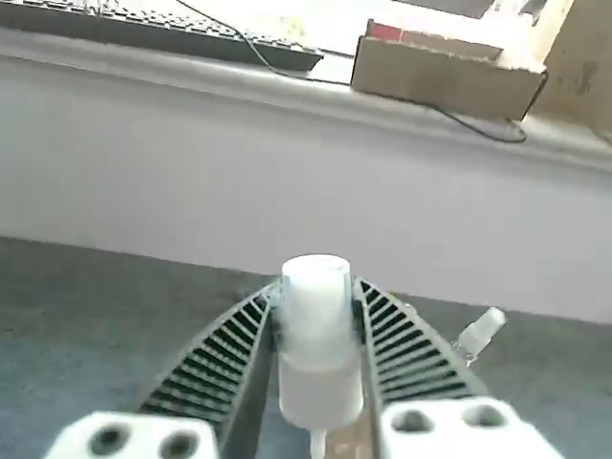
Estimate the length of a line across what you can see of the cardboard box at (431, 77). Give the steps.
Actual size ≈ 17.9 cm
Opposite edges: (353, 70), (541, 88)
Size in the image = √((541 − 353)² + (88 − 70)²) = 189 px
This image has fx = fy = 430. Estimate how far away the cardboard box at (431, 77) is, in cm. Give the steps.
Distance from the camera = focal length × actual size / size in the image = 430 × 17.9 / 189 = 40.7 cm
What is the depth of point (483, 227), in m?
0.555
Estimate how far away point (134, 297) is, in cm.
50.8
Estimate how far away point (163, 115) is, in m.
0.468
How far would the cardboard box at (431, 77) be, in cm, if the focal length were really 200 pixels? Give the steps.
Distance from the camera = focal length × actual size / size in the image = 200 × 17.9 / 189 = 18.9 cm
